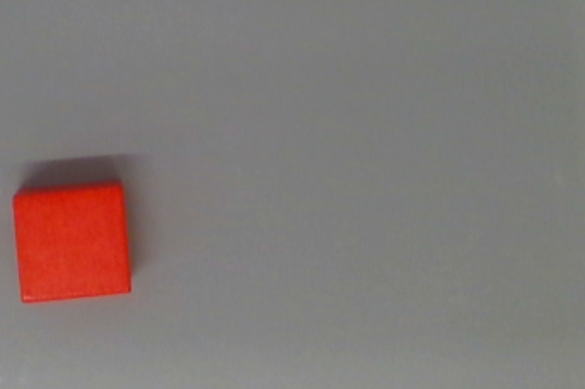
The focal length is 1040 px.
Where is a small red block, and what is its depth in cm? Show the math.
Pixel: (72, 241)
Edges: (67, 184), (78, 300)
Apparent size = sqrt((78 - 67)^2 + (300 - 184)^2) = 117 px
Physical size: about 4.6 cm
Depth = focal length * physical size / apparent size = 1040 * 4.6 / 117 = 40.9 cm
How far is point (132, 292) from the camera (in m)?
0.440
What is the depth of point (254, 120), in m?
0.439
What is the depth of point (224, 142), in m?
0.439
